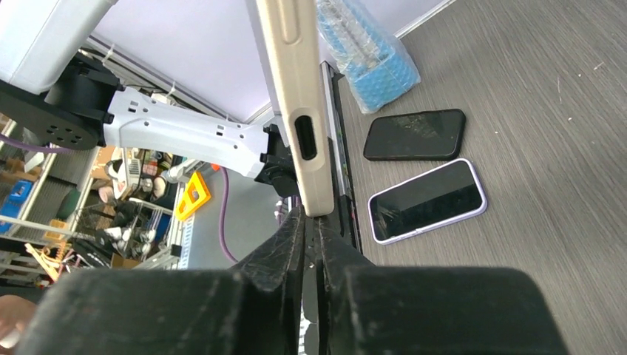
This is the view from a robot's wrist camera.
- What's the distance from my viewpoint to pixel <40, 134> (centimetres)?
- Its depth is about 34.6 cm.
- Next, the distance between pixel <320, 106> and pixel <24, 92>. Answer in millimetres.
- About 368 mm.
